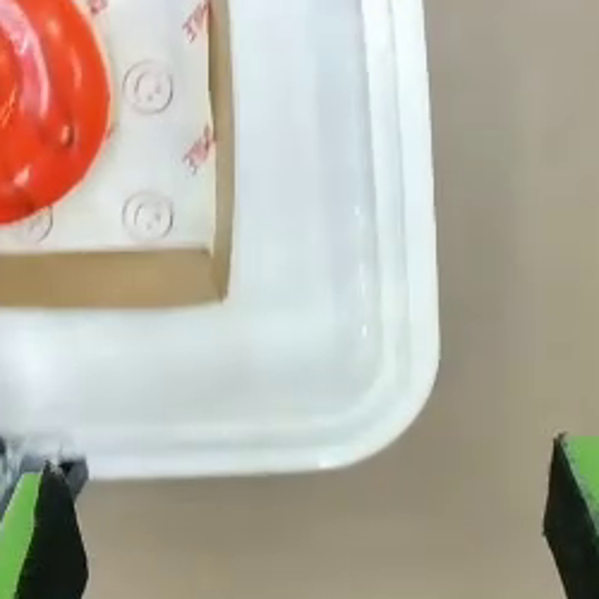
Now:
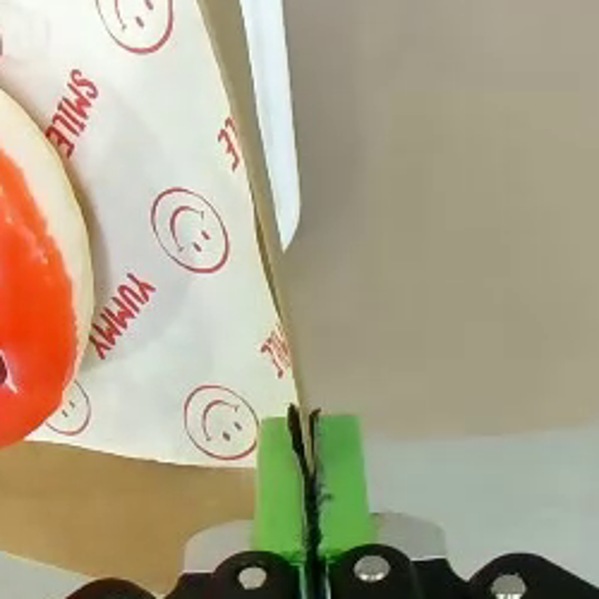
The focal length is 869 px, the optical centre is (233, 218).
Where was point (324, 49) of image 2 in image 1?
[468, 118]
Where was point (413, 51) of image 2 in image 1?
[587, 123]
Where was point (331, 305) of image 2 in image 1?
[455, 476]
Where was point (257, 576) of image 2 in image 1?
on the gripper
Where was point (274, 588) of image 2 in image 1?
on the gripper
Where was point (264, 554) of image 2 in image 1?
on the gripper
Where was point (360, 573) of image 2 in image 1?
on the gripper
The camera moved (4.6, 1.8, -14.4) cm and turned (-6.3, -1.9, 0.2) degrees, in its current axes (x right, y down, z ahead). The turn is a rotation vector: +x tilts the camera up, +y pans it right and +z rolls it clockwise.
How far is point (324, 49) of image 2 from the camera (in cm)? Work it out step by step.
Match in image 1: (468, 118)
Lens distortion: too large to triangulate
Depth by eye: about 43.2 cm
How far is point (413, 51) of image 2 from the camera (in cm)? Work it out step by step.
Match in image 1: (587, 123)
Lens distortion: too large to triangulate
Depth by eye: about 42.8 cm
